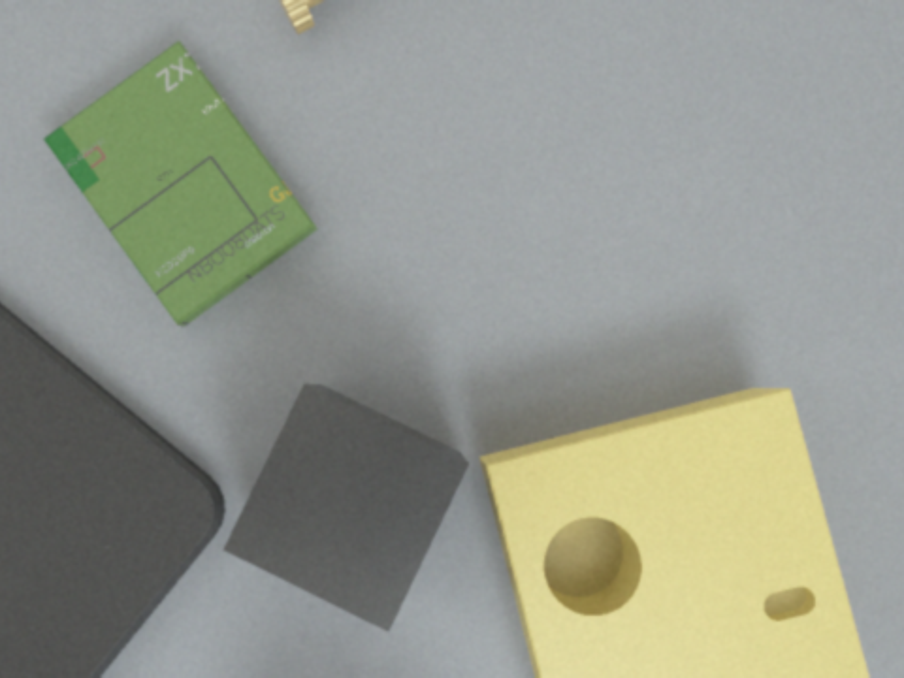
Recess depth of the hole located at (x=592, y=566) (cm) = 2.0 centimetres
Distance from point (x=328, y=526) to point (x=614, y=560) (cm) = 7.7 centimetres
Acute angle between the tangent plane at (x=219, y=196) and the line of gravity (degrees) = 90°
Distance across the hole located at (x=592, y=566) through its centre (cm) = 2.2 centimetres
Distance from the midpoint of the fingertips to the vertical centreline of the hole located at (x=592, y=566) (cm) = 4.3 centimetres
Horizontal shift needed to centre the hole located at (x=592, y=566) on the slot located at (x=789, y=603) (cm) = 4.5 centimetres
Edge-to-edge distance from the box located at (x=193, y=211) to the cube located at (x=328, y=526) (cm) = 3.3 centimetres
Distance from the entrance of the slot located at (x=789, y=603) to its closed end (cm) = 0.5 centimetres
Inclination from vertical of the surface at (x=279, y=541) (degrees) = 90°
